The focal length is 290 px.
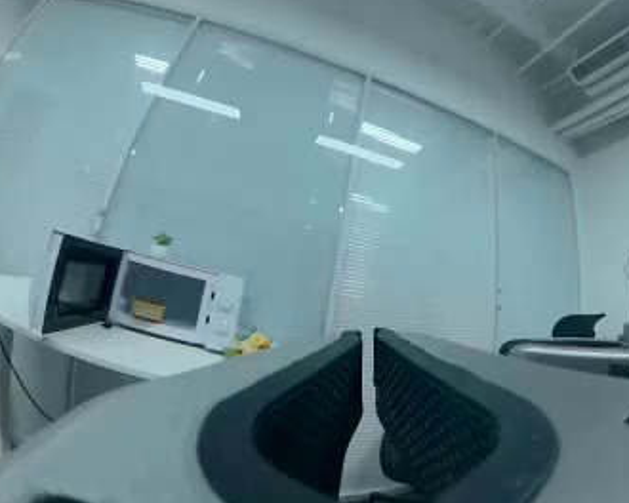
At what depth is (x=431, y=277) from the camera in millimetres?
1505

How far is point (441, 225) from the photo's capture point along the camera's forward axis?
1551mm

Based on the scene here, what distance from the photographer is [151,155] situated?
1.202 metres

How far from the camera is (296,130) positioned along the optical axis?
1382 millimetres

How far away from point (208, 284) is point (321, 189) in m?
0.714

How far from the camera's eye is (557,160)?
1.935 meters

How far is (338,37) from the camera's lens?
1.479m

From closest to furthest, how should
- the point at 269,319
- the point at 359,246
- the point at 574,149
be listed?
the point at 269,319 < the point at 359,246 < the point at 574,149

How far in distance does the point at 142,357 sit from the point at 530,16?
3.085 m

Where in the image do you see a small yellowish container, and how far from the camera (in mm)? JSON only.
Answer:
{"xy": [145, 309], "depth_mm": 896}

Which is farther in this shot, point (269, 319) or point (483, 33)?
point (483, 33)

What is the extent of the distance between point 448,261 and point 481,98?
4.387 ft

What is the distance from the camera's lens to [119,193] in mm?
1158

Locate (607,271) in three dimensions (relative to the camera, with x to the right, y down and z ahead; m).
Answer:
(2.420, 0.306, 1.736)

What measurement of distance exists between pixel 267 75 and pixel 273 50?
0.186m

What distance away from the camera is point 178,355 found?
81.7 centimetres

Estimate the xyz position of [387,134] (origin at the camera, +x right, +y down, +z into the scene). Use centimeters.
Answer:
(41.7, -67.0, 151.8)

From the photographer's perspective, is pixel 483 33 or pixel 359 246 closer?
pixel 359 246

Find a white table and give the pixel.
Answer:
[101,349]
